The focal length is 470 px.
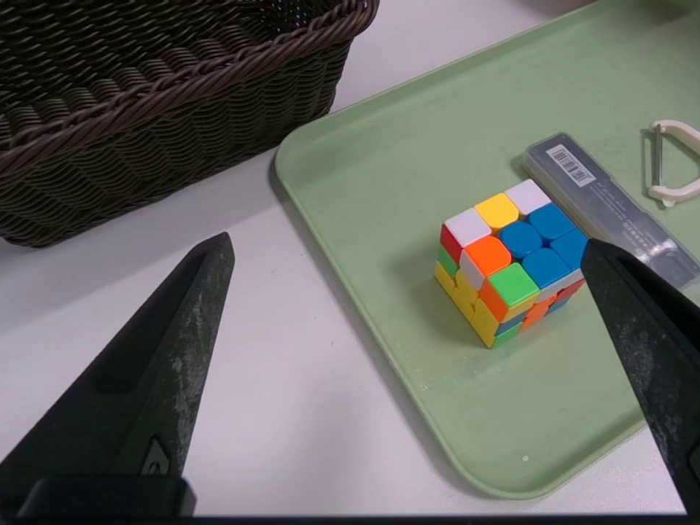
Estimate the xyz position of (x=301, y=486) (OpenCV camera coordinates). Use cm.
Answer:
(-2.4, 11.0, 23.0)

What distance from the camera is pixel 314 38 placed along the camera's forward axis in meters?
0.250

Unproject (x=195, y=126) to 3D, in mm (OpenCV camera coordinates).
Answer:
(-89, -79, 276)

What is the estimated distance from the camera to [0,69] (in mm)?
347

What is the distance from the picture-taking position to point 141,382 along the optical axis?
75 millimetres

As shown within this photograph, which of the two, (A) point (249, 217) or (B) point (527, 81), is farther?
(B) point (527, 81)

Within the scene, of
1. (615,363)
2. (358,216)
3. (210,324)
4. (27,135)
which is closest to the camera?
(210,324)

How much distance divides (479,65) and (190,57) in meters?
0.230

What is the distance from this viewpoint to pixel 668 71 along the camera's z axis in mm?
347

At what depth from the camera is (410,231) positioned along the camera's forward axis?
0.296 meters

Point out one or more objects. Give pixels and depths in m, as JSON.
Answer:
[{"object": "colourful cube", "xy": [512, 263], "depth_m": 0.217}]

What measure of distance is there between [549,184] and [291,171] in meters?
0.171

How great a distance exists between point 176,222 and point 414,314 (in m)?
0.170

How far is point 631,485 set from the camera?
0.217 m

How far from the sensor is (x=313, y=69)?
0.280 meters

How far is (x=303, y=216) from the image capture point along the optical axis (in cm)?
29.6

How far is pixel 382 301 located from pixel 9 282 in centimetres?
23.8

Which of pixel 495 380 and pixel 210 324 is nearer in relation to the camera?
pixel 210 324
